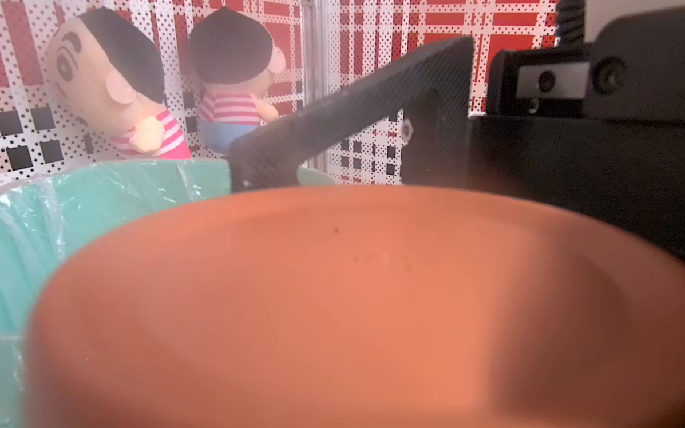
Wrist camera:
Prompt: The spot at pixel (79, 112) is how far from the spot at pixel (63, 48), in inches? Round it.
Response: around 2 in

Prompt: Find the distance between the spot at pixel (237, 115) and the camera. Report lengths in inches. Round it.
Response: around 22 in

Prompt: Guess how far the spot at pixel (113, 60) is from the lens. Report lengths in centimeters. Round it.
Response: around 39 cm

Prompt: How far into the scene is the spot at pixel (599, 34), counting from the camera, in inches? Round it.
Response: around 3 in

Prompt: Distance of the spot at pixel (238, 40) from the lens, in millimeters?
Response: around 543 mm

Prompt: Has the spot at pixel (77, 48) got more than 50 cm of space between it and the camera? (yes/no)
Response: no

